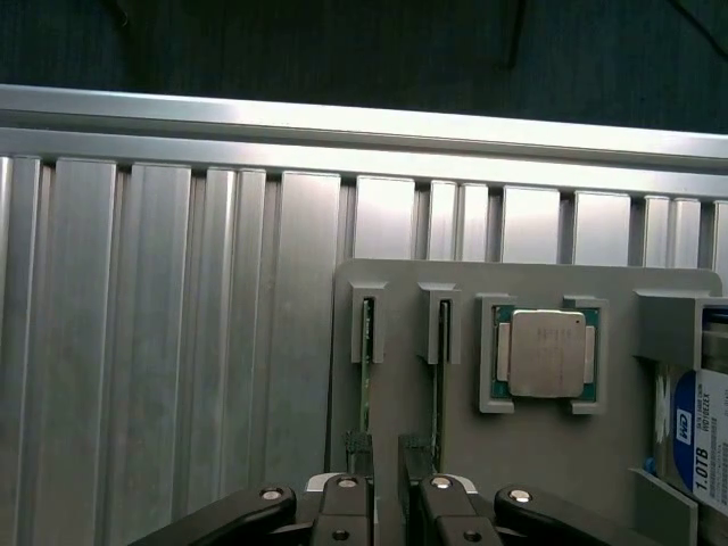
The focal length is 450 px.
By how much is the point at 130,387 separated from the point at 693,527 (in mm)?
278

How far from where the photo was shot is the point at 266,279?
0.780 ft

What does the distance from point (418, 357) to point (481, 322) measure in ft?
0.12

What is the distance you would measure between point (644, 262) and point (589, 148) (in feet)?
0.23

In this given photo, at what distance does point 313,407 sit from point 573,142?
0.20m

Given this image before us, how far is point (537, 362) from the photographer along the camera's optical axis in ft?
0.72

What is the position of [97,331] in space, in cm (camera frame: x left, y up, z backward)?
(13.9, -2.8, -23.3)

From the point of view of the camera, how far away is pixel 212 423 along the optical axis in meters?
0.23

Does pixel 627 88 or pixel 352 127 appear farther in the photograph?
pixel 627 88

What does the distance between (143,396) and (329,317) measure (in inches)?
4.16

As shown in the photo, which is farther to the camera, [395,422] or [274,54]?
[274,54]

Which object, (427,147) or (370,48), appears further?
(370,48)

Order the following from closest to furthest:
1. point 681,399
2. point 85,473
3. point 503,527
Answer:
point 503,527 → point 681,399 → point 85,473

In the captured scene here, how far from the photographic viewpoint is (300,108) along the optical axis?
0.24 metres

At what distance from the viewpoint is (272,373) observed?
0.772ft

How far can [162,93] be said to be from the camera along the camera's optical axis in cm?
106.3

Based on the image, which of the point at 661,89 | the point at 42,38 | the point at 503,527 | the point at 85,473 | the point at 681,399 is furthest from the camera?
the point at 661,89

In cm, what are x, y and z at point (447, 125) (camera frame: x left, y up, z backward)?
(-4.6, 8.2, -24.1)

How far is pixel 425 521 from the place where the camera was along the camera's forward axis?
9.7 cm

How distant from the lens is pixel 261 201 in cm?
23.7

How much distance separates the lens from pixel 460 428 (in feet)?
0.76

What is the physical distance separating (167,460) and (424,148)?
0.22m

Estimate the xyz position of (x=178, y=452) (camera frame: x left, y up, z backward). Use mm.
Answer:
(97, -92, -234)
